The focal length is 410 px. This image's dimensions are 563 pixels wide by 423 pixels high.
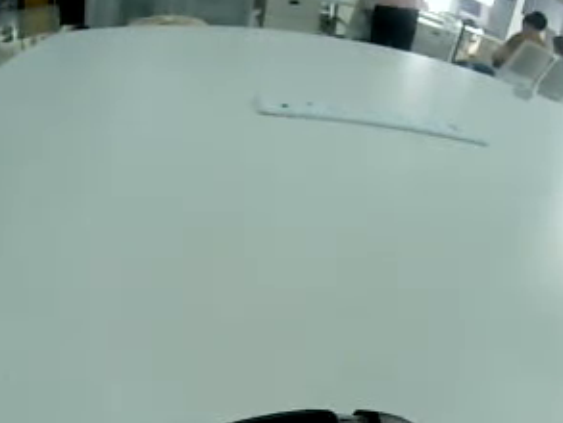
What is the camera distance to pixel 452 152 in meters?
0.439

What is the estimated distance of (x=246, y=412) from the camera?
15.6 centimetres

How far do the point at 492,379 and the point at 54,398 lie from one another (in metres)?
0.218

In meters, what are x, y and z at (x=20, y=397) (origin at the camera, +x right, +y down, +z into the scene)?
(-0.119, 0.076, 0.141)

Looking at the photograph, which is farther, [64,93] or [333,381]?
[64,93]

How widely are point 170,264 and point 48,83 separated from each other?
1.385 feet

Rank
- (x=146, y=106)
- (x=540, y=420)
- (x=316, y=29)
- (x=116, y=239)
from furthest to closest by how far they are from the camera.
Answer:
(x=316, y=29), (x=146, y=106), (x=116, y=239), (x=540, y=420)

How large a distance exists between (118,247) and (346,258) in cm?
14.0

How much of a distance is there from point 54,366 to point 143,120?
28.2 cm

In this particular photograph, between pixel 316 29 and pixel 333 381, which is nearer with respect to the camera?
pixel 333 381

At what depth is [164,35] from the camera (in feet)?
2.512

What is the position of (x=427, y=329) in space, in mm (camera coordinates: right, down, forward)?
(81, 64, 208)

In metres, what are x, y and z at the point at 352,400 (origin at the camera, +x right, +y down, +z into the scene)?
(0.031, 0.084, 0.166)

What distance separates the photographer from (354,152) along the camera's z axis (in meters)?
0.384

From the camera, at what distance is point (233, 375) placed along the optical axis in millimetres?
170

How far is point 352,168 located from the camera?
35.5 centimetres

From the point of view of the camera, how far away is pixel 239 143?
0.362 metres

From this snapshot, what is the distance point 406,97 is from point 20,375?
60.1 cm

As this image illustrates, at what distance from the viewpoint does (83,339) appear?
0.568ft

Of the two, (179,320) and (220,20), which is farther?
(220,20)

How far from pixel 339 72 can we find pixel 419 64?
1.209 feet

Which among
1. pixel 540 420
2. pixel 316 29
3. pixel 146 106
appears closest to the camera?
pixel 540 420

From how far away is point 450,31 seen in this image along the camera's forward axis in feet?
9.917
